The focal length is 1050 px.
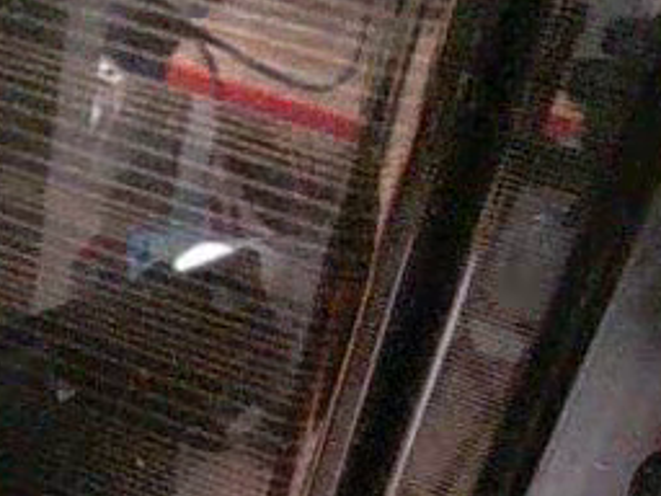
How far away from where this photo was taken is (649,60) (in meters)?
0.08

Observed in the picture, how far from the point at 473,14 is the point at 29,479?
2.13 inches

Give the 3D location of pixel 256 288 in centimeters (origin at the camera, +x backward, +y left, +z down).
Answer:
(-8.6, 0.6, 0.3)

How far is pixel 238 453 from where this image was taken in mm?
92

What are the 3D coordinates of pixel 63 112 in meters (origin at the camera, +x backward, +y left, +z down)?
(-0.080, 0.021, -0.010)

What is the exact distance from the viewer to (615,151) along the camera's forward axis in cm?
8.6

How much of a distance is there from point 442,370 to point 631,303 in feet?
0.05

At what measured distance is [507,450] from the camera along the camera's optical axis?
9.7 cm

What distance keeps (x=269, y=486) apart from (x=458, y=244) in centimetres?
2.8

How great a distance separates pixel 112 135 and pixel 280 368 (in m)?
0.02

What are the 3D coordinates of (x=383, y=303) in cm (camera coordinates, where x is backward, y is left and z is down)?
(-8.8, -0.4, 0.5)

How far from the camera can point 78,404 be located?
8.9 cm

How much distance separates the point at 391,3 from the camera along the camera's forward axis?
0.08 meters

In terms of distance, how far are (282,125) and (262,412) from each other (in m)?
0.03

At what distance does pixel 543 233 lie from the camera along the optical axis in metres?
0.09

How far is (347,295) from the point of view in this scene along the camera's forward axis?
87 millimetres

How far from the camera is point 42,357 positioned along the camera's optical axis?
0.09 metres
